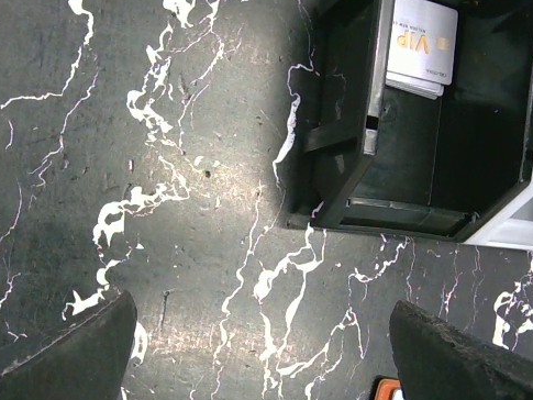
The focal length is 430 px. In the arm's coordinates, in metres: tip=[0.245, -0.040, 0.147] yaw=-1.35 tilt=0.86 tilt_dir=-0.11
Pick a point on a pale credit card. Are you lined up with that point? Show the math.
Pale credit card: pixel (423, 34)
Spot straight below the gripper: (190, 265)
Error right in the picture ≈ 0.162 m
Error up in the picture ≈ 0.159 m
Picture right, in the arm's axes = (cos(yaw), sin(yaw)) = (cos(-1.35), sin(-1.35)) = (0.219, -0.976)
Picture up, in the arm's axes = (-sin(yaw), cos(yaw)) = (0.976, 0.219)
Move = error right × picture right + error up × picture up = 0.162 × (0.219, -0.976) + 0.159 × (0.976, 0.219) = (0.191, -0.123) m
Target = tip + move = (0.245, -0.040) + (0.191, -0.123) = (0.436, -0.163) m
Distance to move = √(0.191² + (-0.123)²) = 0.227 m
Lined up (within 0.02 m)? 0.227 ≥ 0.02, so no
